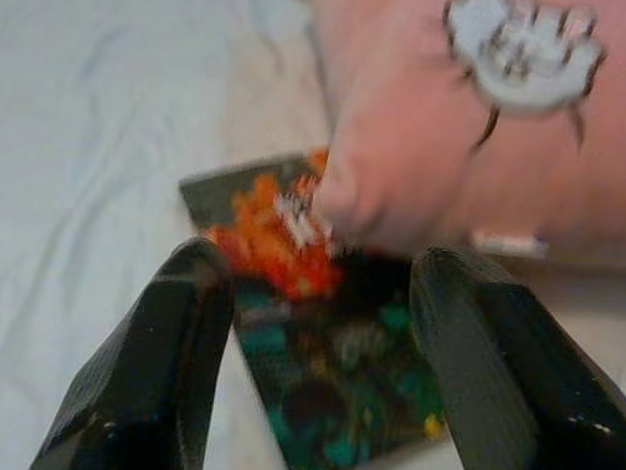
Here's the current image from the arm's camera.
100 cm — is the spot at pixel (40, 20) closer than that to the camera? yes
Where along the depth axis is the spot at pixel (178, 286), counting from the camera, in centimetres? 7.4
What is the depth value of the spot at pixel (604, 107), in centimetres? 22.4
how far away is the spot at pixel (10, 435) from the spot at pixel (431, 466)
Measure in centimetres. 18.8
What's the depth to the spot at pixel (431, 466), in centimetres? 23.0
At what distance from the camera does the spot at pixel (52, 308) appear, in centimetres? 26.6
